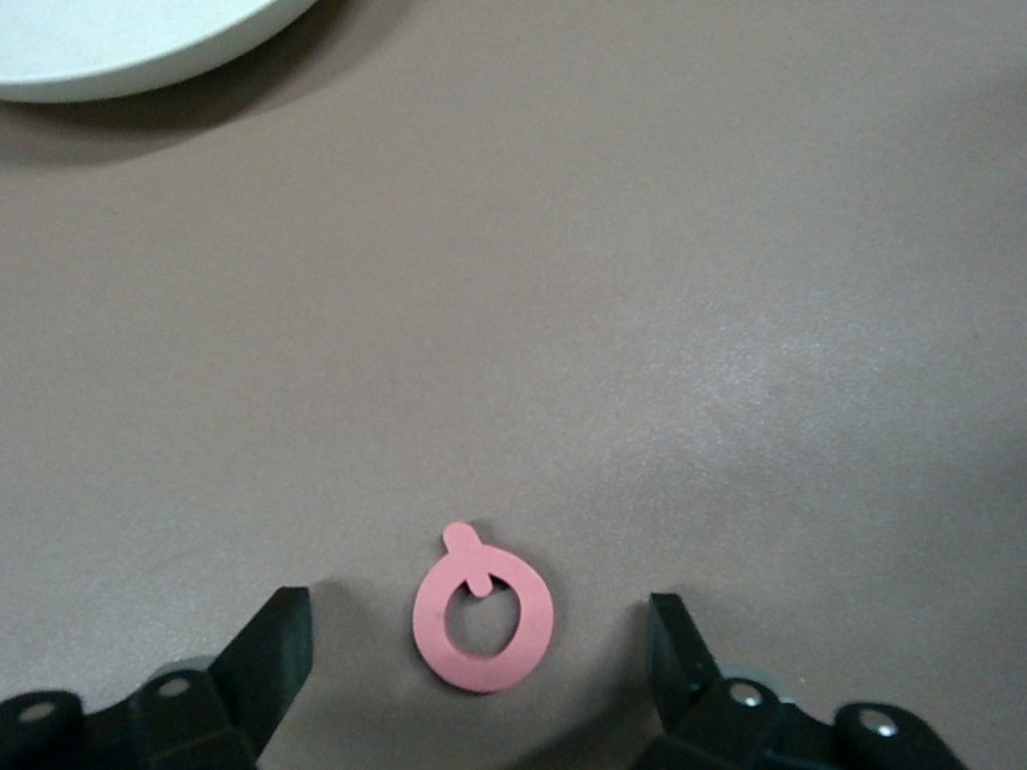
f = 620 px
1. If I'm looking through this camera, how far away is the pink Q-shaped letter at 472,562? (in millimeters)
151 mm
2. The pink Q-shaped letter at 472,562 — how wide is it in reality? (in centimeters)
3.3 cm
